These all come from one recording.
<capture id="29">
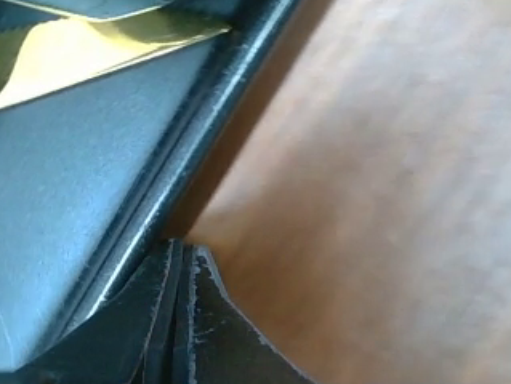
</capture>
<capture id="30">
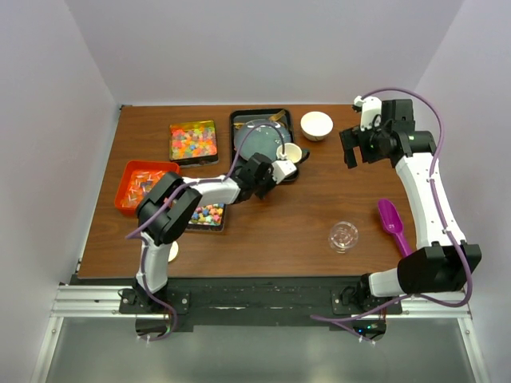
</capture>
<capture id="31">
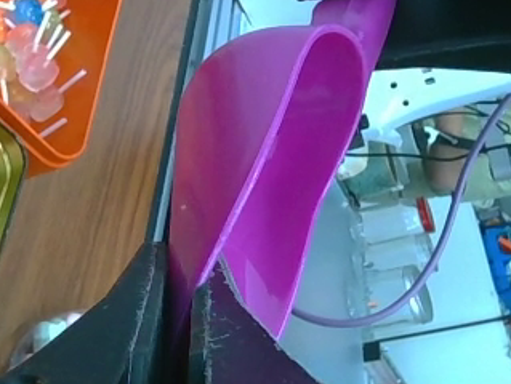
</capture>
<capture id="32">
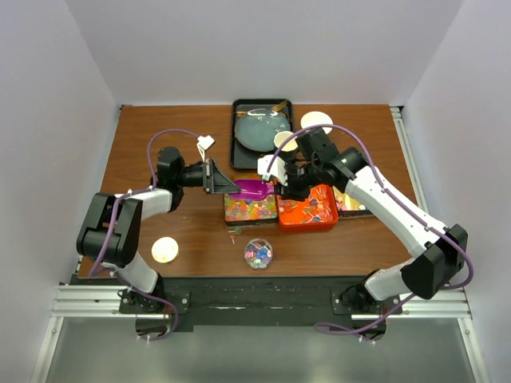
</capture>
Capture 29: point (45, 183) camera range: 159 mm
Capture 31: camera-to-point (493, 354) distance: 2491 mm
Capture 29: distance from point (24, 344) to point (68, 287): 21 mm
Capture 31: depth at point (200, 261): 117 mm
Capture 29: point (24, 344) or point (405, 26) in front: Point (405, 26)
